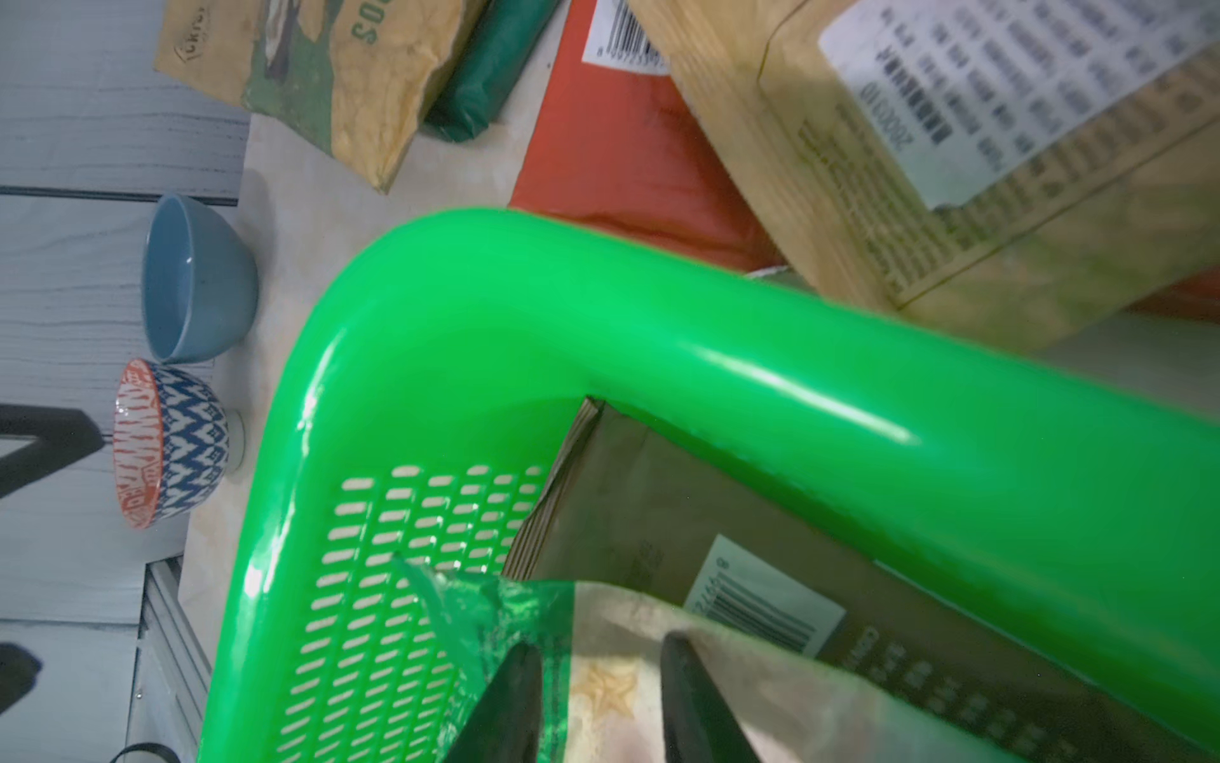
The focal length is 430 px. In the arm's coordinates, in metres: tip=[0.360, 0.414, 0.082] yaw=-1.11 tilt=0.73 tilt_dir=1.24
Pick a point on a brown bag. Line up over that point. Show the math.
Brown bag: pixel (661, 503)
Going straight down, the gripper lands at: (604, 650)
Error right in the picture: about 0.005 m
Error up in the picture: about 0.028 m
Picture right, in the arm's axes = (cos(yaw), sin(yaw)) = (cos(-1.11), sin(-1.11)) = (0.445, -0.896)
Picture up, in the arm's axes = (-sin(yaw), cos(yaw)) = (0.896, 0.445)
Move = error right * picture right + error up * picture up = 0.005 * (0.445, -0.896) + 0.028 * (0.896, 0.445) = (0.027, 0.008) m
New position = tip + move = (0.360, 0.414) + (0.027, 0.008) = (0.387, 0.422) m
Distance to move = sqrt(0.027^2 + 0.008^2) = 0.028 m
Lined up to begin with (within 0.02 m)? 0.028 >= 0.02, so no
